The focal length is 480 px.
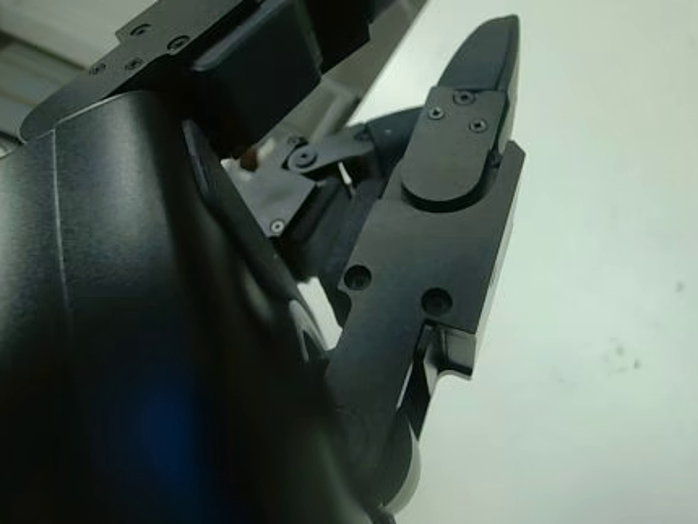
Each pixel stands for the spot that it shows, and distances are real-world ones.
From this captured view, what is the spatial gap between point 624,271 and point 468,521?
158 millimetres

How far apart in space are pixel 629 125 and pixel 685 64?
0.04 m

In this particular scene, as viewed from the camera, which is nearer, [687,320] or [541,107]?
[687,320]

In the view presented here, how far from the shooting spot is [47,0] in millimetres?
3077

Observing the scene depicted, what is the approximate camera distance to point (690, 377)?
215mm

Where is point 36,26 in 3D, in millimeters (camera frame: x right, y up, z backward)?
(-2158, 1622, -3138)

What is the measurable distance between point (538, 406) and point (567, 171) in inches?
5.39

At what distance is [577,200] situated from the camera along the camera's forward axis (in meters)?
0.28

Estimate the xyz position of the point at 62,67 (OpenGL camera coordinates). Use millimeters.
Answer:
(-2020, 1371, -3239)

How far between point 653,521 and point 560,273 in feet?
0.39

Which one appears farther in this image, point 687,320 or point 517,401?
point 517,401

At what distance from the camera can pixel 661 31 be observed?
0.27 meters

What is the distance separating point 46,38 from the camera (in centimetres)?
319.1

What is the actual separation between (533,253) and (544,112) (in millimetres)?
99

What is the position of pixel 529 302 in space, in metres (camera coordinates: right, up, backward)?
(0.105, -0.023, -0.285)

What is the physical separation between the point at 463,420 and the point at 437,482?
4.0cm

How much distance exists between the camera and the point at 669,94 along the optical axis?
0.25 meters

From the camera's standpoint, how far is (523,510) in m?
0.26

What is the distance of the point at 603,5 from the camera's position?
0.993 ft

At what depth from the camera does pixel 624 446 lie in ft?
0.75
